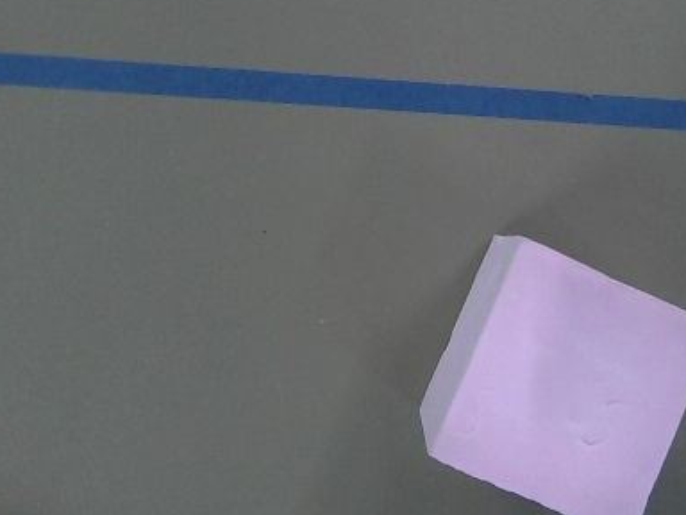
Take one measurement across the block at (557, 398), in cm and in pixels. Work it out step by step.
Actual span: about 6.2 cm
Edges: (517, 493), (610, 278)
Span in pixels = sqrt((610 - 517)^2 + (493 - 278)^2) = 234 px
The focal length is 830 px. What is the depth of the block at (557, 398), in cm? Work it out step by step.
Distance = focal length * actual span / span in pixels = 830 * 6.2 / 234 = 22.0 cm
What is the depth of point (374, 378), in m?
0.273
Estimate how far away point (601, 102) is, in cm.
27.7
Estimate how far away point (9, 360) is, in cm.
26.3
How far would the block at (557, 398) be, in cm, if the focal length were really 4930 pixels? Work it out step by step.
Distance = focal length * actual span / span in pixels = 4930 * 6.2 / 234 = 130.6 cm
